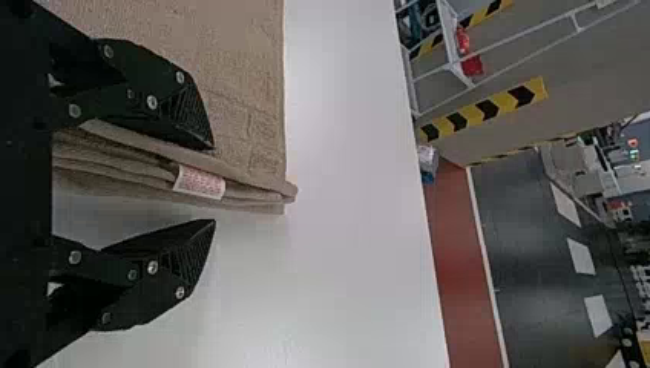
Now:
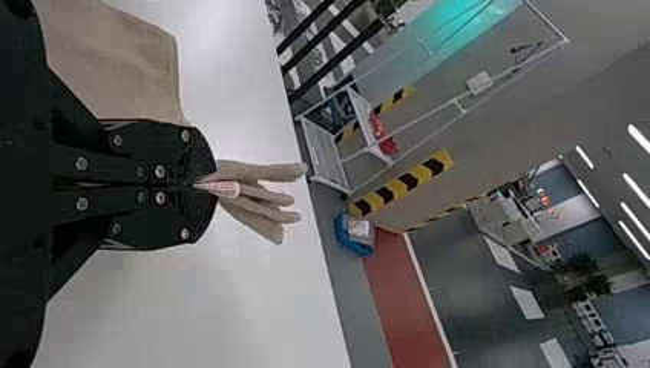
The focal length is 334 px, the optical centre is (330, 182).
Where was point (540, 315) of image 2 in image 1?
[591, 270]
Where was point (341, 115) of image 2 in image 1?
[421, 27]
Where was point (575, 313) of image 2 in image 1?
[631, 275]
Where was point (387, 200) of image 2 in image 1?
[457, 127]
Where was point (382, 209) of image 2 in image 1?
[450, 137]
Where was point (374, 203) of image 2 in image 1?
[443, 129]
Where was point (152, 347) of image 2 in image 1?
[249, 233]
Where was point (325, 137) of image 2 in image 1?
[402, 50]
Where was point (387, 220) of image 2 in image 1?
[452, 149]
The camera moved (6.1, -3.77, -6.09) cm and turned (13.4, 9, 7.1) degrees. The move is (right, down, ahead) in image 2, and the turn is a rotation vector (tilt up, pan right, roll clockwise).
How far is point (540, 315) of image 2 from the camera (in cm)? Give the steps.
In image 1: (591, 270)
Lens distortion: small
With the camera's turn undone = (591, 270) rotated by (-13.4, -9, -7.1) degrees = (544, 315)
Shift in x = 544 - 540 = 4 px, too small to triangulate
Depth by eye ~ 648.7 cm
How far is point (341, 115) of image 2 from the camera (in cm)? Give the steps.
In image 1: (421, 27)
Lens distortion: small
With the camera's turn undone = (421, 27) rotated by (-13.4, -9, -7.1) degrees = (349, 111)
Shift in x = 349 - 341 = 8 px, too small to triangulate
Depth by eye ~ 278.8 cm
